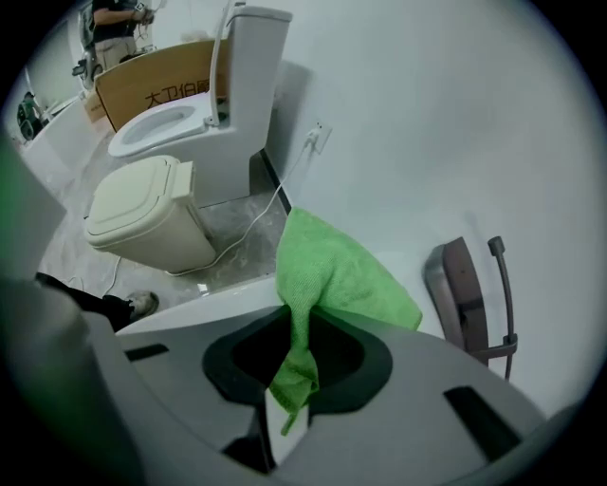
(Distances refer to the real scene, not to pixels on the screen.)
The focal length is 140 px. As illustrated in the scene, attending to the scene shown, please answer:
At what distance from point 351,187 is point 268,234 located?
457 millimetres

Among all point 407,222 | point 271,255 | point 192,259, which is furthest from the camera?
point 271,255

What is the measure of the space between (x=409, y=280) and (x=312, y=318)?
112mm

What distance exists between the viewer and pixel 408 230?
22.5 cm

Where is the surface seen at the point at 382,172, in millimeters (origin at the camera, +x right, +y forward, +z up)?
(148, 233, 125)

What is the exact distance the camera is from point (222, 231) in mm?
617

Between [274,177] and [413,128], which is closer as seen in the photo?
[413,128]

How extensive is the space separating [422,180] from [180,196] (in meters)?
0.432

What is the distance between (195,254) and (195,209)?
0.601 ft

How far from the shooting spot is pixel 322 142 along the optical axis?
13.22 inches

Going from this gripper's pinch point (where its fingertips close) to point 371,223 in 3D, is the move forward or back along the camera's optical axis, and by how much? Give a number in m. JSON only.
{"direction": "forward", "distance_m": 0.190}

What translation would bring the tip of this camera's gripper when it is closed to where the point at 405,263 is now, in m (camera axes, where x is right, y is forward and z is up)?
(0.122, 0.033, 0.026)

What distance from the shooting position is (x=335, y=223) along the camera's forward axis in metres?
0.409

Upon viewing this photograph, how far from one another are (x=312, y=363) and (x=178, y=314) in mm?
125

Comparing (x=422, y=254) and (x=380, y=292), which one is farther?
(x=422, y=254)

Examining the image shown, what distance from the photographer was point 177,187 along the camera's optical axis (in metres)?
0.227

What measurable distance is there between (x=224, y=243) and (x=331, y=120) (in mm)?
615

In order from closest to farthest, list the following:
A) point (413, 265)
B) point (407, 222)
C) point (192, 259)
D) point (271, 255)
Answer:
point (413, 265)
point (407, 222)
point (192, 259)
point (271, 255)

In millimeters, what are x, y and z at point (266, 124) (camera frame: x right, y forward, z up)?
(-117, 374, 361)

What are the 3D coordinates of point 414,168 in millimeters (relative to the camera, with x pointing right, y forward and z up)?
(178, 180, 112)

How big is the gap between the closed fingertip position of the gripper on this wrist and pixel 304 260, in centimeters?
3.7

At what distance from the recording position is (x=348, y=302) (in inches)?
4.11

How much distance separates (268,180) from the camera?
77.1cm

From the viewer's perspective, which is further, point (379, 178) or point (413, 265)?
point (379, 178)

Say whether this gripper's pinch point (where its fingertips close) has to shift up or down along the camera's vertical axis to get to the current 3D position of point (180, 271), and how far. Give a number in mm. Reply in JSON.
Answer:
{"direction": "down", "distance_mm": 84}

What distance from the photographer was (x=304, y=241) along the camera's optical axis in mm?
117

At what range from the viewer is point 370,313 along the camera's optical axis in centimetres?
10.2
